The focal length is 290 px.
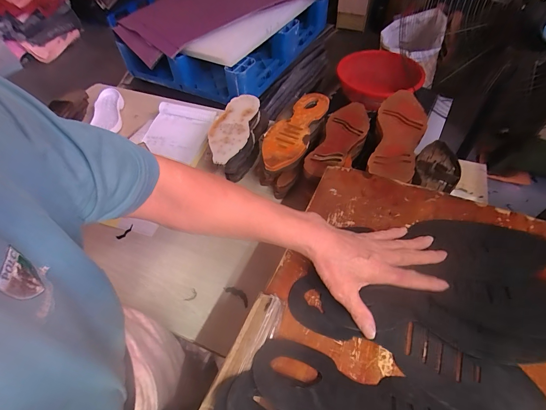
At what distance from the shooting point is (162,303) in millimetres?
591

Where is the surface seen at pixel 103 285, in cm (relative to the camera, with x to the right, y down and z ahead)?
(-17.9, 8.4, 30.7)

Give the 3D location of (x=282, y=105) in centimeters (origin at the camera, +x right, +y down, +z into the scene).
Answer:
(4.5, -46.9, 137.1)

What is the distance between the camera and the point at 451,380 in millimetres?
327

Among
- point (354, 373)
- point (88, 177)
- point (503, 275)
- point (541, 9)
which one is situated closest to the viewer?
point (88, 177)

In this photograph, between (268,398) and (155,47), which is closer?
(268,398)

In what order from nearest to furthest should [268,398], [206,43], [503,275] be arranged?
[268,398] → [503,275] → [206,43]

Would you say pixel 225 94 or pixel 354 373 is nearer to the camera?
pixel 354 373

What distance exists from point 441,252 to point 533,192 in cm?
171.9

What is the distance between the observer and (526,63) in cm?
72.9

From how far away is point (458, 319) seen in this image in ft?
1.14

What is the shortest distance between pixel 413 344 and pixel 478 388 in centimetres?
7.2

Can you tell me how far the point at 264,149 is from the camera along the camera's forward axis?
0.67 metres

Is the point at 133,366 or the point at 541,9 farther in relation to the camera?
the point at 541,9

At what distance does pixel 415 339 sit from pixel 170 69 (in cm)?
119.1

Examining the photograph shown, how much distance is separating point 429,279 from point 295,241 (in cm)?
17.3

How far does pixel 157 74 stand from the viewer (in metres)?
1.18

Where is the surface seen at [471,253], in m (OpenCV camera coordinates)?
(0.270, 0.065, 0.396)

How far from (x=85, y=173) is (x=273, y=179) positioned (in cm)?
49.8

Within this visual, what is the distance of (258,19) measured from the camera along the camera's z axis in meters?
1.11

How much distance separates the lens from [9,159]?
20.5 centimetres

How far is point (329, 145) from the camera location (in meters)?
0.67

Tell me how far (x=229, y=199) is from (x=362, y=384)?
0.26 m
